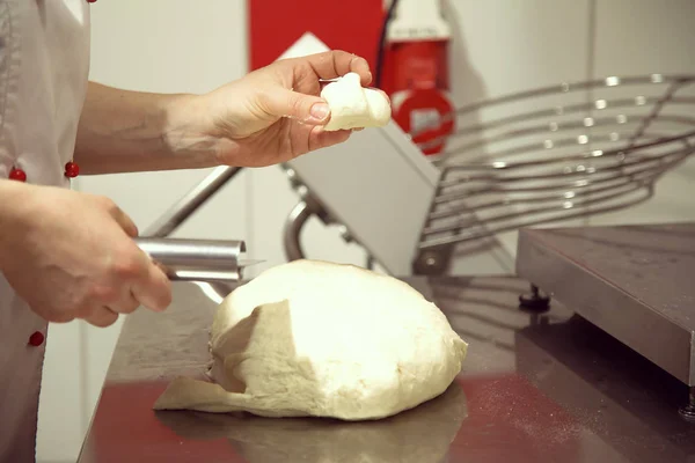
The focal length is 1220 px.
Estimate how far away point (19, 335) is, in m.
1.167
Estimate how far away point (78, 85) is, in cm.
121.4
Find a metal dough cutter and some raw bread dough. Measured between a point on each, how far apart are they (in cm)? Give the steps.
Metal dough cutter: pixel (197, 258), depth: about 104.9 cm
Raw bread dough: pixel (322, 346), depth: about 113.0 cm
Offset across the image: about 13.5 cm
Depth offset = 113.0 - 104.9 = 8.1 cm
Distance = sqrt(offset across the image^2 + depth offset^2) = sqrt(13.5^2 + 8.1^2) = 15.7 cm
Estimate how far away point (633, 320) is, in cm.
114.2
